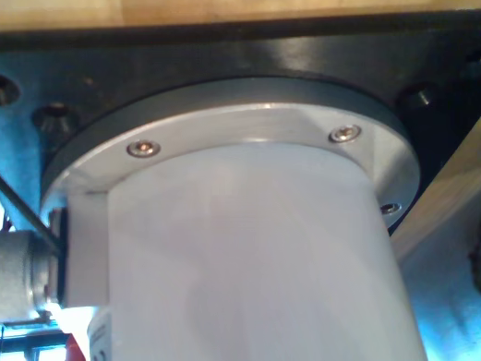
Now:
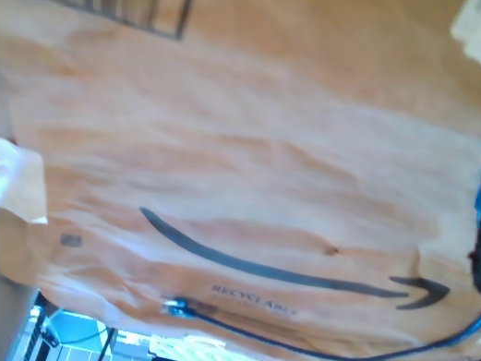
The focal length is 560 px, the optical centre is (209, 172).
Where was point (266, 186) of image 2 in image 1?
out of view
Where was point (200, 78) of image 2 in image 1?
out of view
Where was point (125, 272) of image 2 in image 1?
out of view
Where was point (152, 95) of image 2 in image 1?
out of view
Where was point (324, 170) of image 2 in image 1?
out of view
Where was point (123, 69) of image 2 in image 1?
out of view
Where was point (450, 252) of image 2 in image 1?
out of view
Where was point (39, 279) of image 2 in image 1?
out of view
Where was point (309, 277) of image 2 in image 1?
out of view
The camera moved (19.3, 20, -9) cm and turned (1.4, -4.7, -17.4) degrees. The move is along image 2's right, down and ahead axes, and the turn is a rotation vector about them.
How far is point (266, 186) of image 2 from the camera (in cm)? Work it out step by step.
Same point in image 1: out of view, so can't triangulate
Depth by eye ≈ 38.3 cm
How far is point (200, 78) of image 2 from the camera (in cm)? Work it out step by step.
Same point in image 1: out of view, so can't triangulate
Depth by eye ≈ 29.7 cm
